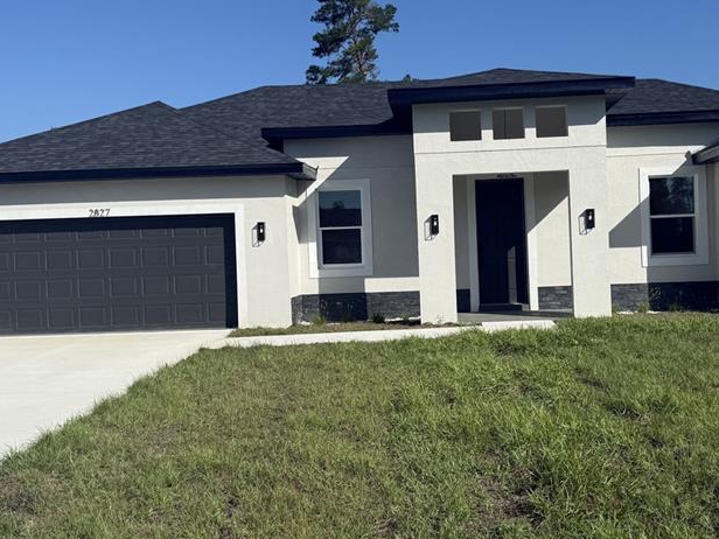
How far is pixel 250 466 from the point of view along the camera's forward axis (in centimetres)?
539

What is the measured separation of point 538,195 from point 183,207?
6.77 m

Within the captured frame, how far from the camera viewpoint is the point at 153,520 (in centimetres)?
471

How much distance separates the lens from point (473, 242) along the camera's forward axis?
14.4 metres

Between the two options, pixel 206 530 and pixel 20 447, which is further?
pixel 20 447

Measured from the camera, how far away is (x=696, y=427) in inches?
215

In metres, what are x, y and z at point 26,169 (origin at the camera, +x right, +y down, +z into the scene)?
(-5.97, -1.81, 13.73)

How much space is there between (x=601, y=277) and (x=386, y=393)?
6.68 meters

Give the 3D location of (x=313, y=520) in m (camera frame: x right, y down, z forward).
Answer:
(-0.27, 1.53, 4.52)

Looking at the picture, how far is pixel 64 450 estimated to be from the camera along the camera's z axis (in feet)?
20.0

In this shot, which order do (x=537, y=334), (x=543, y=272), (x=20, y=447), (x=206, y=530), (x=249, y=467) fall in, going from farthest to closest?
(x=543, y=272), (x=537, y=334), (x=20, y=447), (x=249, y=467), (x=206, y=530)

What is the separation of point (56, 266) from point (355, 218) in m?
5.58

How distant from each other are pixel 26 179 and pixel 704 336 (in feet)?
38.2

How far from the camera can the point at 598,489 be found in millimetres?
4571

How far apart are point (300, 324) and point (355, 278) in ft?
5.10

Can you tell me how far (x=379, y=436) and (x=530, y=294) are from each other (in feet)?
29.5

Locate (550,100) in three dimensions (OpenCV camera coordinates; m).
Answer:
(3.31, -2.93, 12.44)

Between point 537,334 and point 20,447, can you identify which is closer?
point 20,447

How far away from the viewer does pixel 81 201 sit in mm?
13790

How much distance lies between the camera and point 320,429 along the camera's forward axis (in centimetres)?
613

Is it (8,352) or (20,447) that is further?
(8,352)

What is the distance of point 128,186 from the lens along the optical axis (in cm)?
1371

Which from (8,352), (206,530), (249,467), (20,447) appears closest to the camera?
(206,530)
